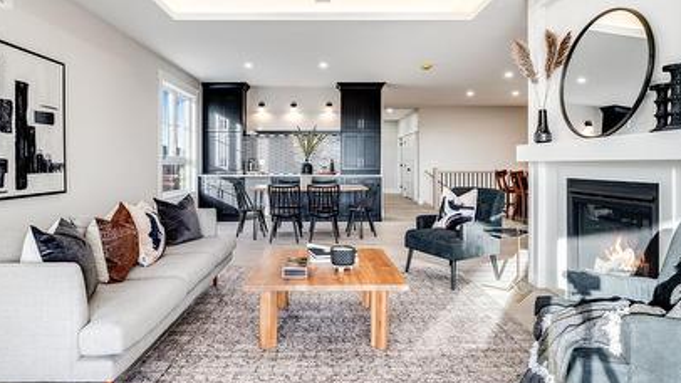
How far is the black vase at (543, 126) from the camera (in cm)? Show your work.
Endpoints: (541, 109), (543, 143)
Real size ~ 28.7 cm
Size in the image = sqrt((543 - 541)**2 + (143 - 109)**2) = 34 px
Focal length ~ 440 px
Distance = focal length * real size / size in the image = 440 * 28.7 / 34 = 371.4 cm
